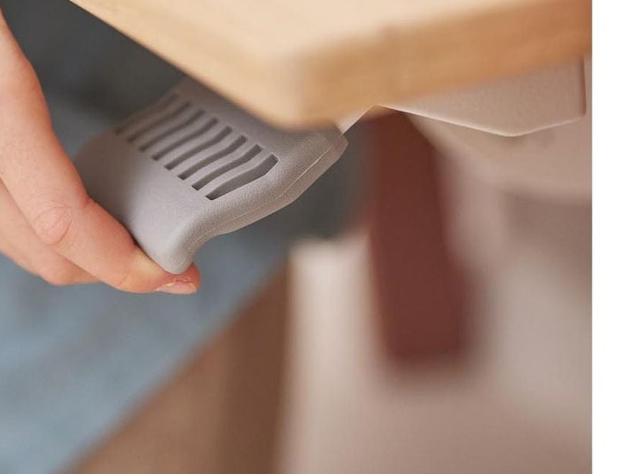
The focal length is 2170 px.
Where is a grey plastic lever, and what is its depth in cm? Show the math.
Pixel: (201, 171)
Endpoints: (85, 183), (343, 149)
Size in pixels = √((343 - 85)² + (183 - 149)²) = 260 px
True size ≈ 8.0 cm
Distance = focal length × true size / size in pixels = 2170 × 8.0 / 260 = 66.8 cm
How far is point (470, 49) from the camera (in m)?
0.584
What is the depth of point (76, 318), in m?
0.859
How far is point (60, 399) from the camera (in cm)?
84.8
